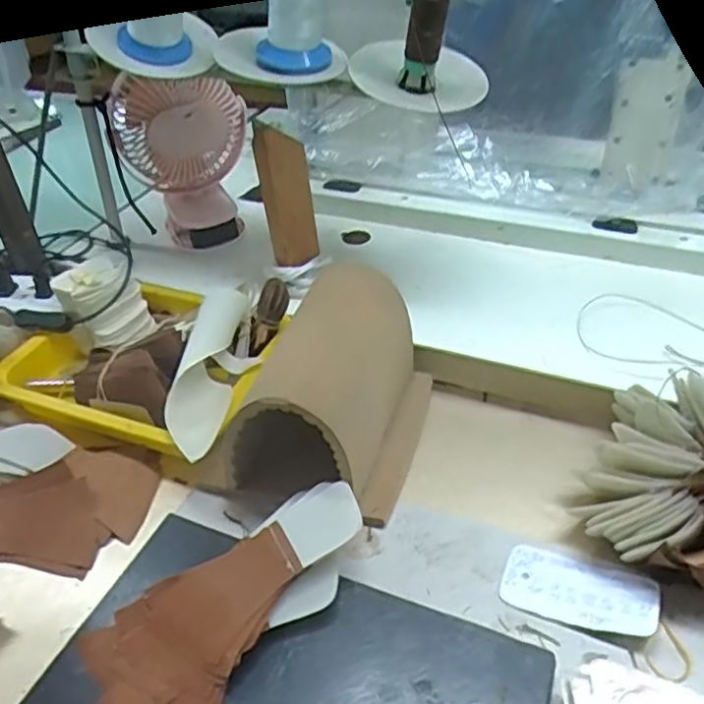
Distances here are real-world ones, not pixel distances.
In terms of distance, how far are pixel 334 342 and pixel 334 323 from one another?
1.5 cm

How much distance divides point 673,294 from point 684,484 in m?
0.29

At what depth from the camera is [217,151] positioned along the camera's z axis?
852 millimetres

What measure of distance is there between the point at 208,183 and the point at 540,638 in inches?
24.88

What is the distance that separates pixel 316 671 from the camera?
420mm

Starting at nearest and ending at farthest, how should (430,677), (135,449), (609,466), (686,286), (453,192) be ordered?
(430,677) → (609,466) → (135,449) → (686,286) → (453,192)

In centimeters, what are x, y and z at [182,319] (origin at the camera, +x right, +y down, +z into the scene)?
(-17.1, -3.3, 67.8)

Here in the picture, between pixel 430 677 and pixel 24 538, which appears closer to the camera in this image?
pixel 430 677

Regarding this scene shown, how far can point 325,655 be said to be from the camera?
0.43 metres

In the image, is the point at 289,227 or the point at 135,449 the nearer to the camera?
the point at 135,449

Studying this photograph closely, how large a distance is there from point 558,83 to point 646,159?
0.457ft

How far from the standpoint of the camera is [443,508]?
54.4 cm

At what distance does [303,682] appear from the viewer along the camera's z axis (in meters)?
0.41

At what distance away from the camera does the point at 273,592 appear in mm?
440

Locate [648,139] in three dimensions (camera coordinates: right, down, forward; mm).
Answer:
(347, -249, 784)

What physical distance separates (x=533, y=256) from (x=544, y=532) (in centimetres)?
34.5

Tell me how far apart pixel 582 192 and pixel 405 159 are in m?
0.23

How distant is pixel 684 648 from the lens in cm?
43.8

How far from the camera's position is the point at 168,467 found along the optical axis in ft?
1.93

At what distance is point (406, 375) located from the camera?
614mm

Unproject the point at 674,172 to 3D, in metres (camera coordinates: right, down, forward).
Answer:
(0.380, -0.211, 0.789)

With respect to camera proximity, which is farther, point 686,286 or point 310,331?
point 686,286

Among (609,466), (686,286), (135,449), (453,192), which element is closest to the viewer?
(609,466)
